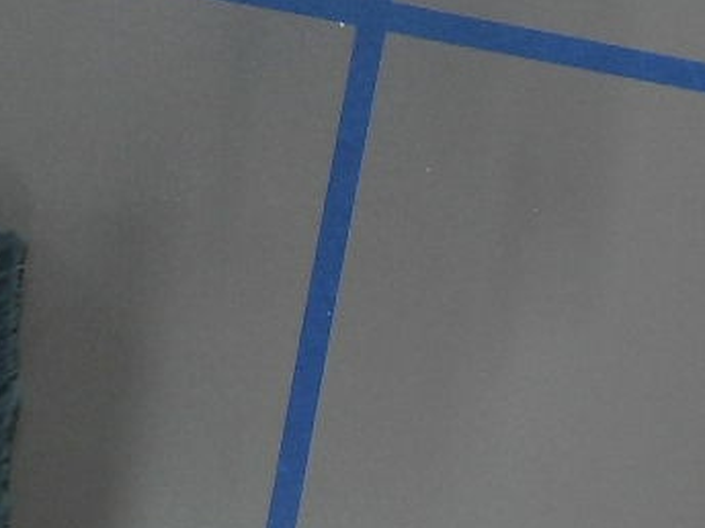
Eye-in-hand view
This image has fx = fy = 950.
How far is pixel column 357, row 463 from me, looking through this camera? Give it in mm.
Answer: Close to 320 millimetres.
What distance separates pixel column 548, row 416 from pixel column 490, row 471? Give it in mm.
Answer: Around 27 millimetres, point to point.
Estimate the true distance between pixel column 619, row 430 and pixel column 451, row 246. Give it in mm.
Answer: About 87 millimetres.
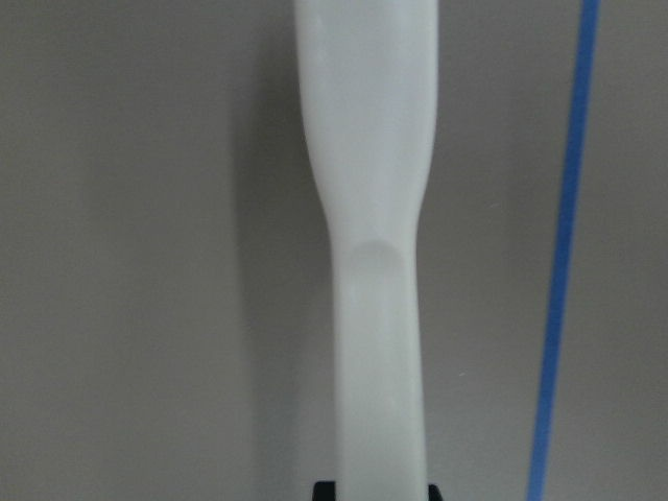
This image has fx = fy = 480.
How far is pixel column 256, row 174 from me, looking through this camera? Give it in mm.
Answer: Close to 264 millimetres.
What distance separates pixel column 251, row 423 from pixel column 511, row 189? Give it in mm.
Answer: Around 203 millimetres, point to point.
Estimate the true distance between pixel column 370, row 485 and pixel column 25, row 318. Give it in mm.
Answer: About 222 millimetres.
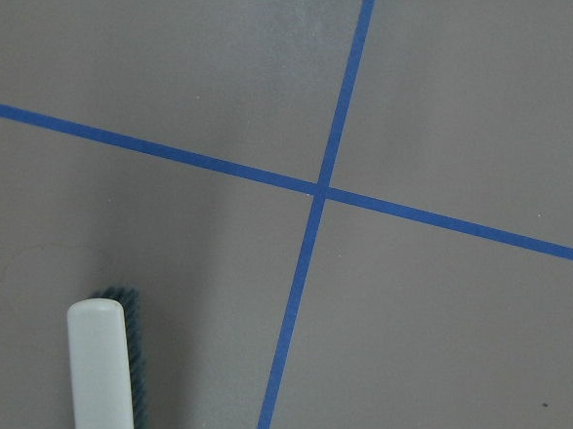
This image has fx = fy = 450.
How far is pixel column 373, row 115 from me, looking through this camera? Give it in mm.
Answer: Close to 373 millimetres.
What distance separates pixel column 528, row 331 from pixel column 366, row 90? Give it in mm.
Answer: Around 245 millimetres, point to point.
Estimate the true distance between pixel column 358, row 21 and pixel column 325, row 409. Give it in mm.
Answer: About 320 millimetres.
